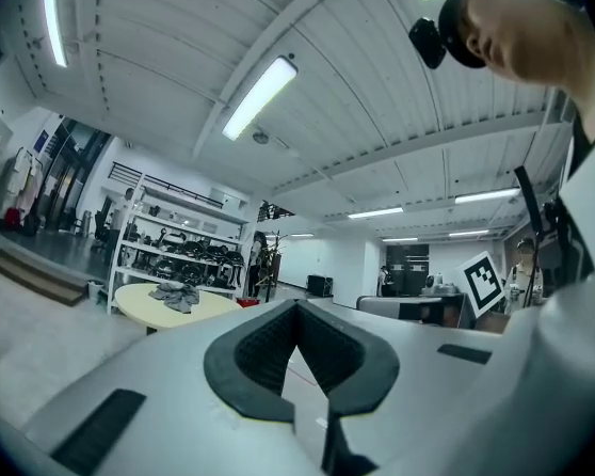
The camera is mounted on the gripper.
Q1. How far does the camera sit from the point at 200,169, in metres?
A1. 2.60 meters

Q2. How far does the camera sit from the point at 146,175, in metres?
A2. 4.85 meters

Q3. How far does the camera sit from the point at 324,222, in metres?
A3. 4.86 meters

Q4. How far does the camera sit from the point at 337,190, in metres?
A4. 3.23 meters

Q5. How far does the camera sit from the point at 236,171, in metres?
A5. 3.06 meters

